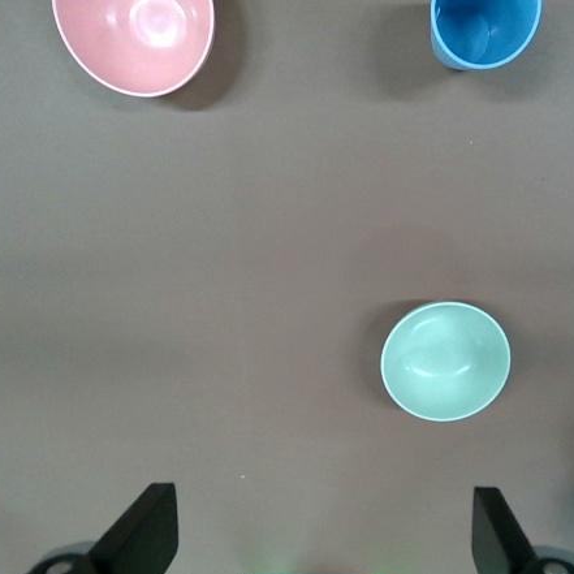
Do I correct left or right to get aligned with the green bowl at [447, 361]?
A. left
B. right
B
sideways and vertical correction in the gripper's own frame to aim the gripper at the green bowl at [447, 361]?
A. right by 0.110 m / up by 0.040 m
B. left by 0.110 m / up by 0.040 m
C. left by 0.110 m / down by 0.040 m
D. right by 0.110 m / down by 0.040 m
D
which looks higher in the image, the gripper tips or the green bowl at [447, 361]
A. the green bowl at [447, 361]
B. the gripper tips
A
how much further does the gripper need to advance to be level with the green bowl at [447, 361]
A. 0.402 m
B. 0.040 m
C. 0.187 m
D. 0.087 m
A
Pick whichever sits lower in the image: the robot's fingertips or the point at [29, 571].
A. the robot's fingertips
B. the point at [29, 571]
B
